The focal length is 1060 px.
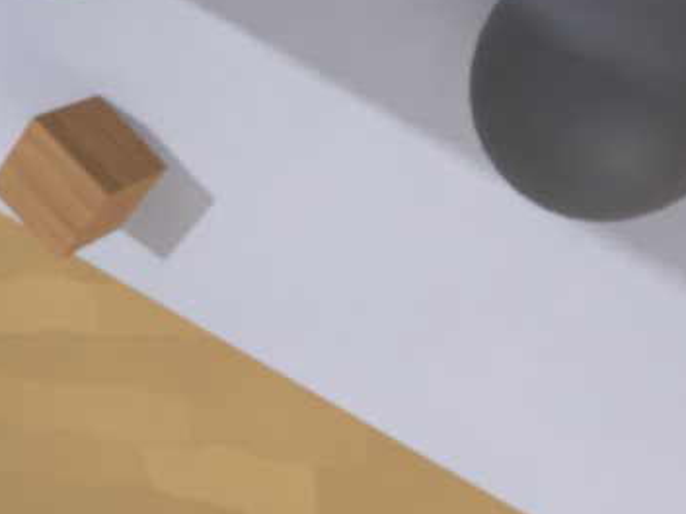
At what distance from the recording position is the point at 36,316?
0.350 meters

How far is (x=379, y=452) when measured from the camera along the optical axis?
31.1 centimetres

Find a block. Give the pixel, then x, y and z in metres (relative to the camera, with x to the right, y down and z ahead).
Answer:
(76, 176), at (-0.070, -0.021, 0.285)

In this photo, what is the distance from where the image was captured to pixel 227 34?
0.285 m

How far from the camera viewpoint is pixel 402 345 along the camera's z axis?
0.968 feet

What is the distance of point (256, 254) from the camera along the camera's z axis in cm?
30.5

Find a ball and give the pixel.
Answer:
(609,80)

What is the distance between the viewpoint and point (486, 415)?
0.291 m
